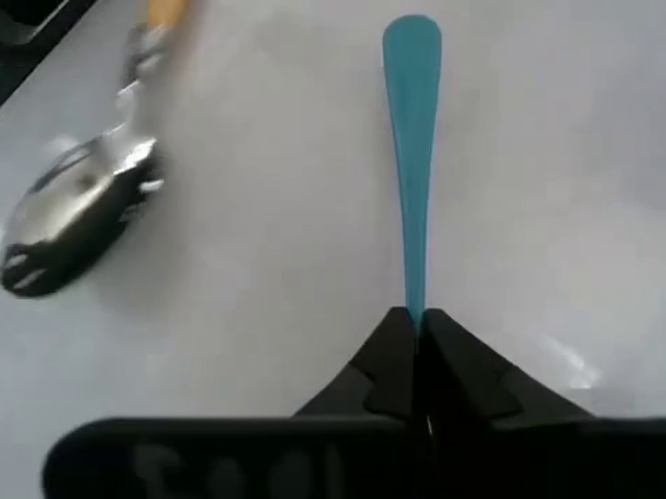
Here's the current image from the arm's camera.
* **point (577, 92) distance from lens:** 13.6 cm
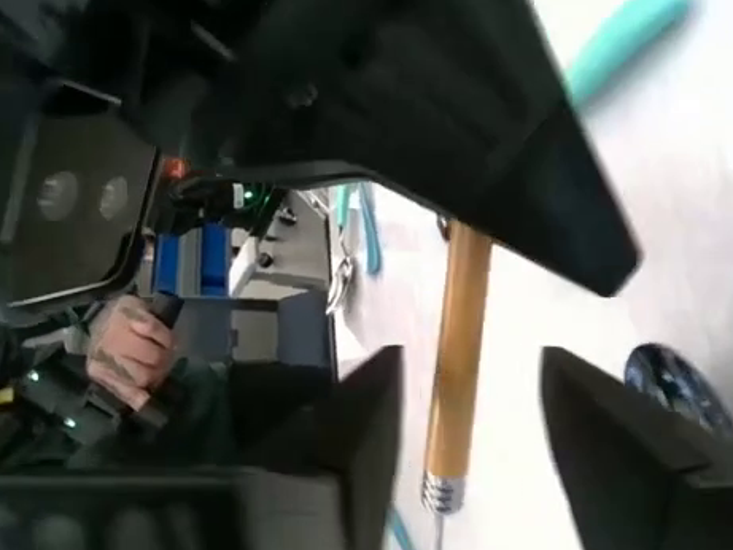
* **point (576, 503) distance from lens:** 8.2 cm
